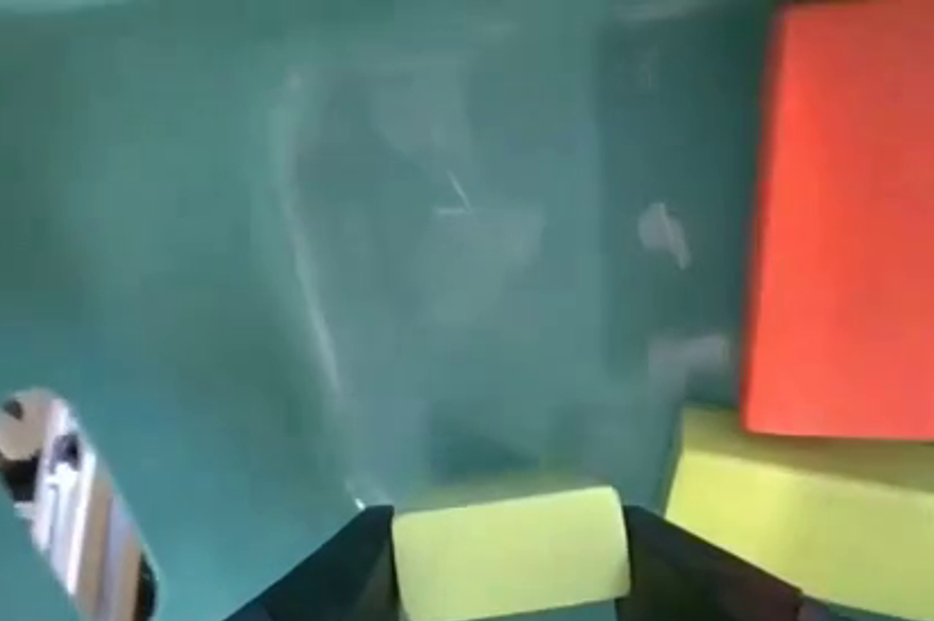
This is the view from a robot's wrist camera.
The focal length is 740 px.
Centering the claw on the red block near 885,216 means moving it 4.6 cm to the right and 4.6 cm up.
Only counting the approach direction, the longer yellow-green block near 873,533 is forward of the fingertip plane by 1.3 cm.
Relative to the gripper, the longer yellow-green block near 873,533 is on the right.
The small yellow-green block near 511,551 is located 1.5 cm from the end effector's fingertips.
